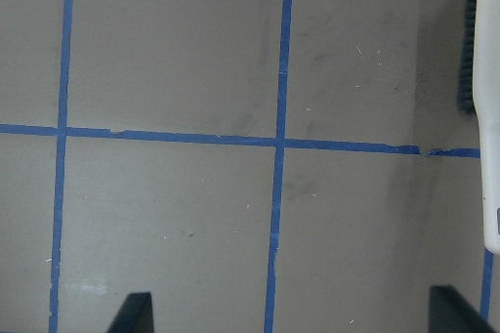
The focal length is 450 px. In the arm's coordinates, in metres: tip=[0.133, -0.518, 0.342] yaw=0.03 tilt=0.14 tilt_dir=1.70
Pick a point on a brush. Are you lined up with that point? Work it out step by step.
Brush: pixel (487, 61)
Where the gripper would land: (272, 199)
Error right in the image ≈ 0.211 m
Error up in the image ≈ 0.136 m
Image right, in the arm's axes = (cos(yaw), sin(yaw)) = (cos(0.03), sin(0.03)) = (1.000, 0.030)
Image up, in the arm's axes = (-sin(yaw), cos(yaw)) = (-0.030, 1.000)
Move = error right * image right + error up * image up = 0.211 * (1.000, 0.030) + 0.136 * (-0.030, 1.000) = (0.207, 0.142) m
Goal = tip + move = (0.133, -0.518) + (0.207, 0.142) = (0.340, -0.376) m
Length of the move = sqrt(0.207^2 + 0.142^2) = 0.251 m
Lined up (within 0.02 m)? 0.251 >= 0.02, so no
